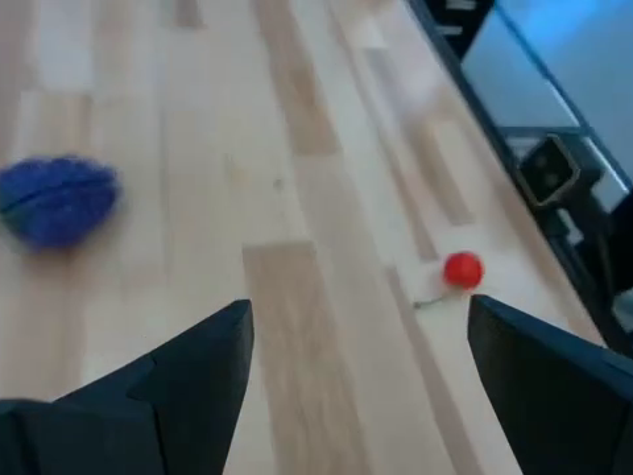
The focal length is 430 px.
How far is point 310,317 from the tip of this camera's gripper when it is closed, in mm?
146

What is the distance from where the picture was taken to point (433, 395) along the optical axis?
24.1 centimetres

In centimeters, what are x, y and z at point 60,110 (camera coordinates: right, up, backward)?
(-18.1, 9.0, -30.0)

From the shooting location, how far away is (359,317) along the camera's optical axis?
259 millimetres

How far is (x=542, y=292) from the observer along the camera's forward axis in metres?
0.298

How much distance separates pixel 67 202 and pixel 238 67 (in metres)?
0.203

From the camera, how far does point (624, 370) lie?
65 millimetres

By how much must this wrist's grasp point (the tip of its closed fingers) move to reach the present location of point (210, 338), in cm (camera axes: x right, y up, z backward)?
(-3.1, 0.1, 2.8)

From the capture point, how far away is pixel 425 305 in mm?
272

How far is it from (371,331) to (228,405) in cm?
17.7

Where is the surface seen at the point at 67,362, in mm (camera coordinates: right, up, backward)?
(-125, -63, -212)

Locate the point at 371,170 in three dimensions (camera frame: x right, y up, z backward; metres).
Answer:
(0.042, 0.051, -0.329)

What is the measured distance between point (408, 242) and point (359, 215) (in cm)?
3.9

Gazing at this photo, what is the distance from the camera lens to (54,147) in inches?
11.08

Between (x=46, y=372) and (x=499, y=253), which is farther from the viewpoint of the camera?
(x=499, y=253)

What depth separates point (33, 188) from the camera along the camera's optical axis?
0.689ft

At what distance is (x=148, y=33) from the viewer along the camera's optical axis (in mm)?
366

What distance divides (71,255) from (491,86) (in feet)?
6.305

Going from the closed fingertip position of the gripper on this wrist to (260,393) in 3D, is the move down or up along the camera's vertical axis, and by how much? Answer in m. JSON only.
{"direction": "down", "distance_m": 0.062}

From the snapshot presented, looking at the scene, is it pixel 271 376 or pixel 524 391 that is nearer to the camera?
pixel 524 391

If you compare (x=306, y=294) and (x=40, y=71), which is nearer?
(x=306, y=294)

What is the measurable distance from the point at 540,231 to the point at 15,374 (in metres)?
0.351

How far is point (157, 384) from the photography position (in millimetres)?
63

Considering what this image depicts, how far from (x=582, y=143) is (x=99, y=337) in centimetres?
34.4

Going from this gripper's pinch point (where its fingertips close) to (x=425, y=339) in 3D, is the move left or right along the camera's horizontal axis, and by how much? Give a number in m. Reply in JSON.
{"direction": "right", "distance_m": 0.056}

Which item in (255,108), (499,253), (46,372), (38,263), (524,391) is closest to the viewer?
(524,391)

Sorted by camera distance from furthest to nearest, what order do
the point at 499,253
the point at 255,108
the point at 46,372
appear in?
the point at 255,108
the point at 499,253
the point at 46,372
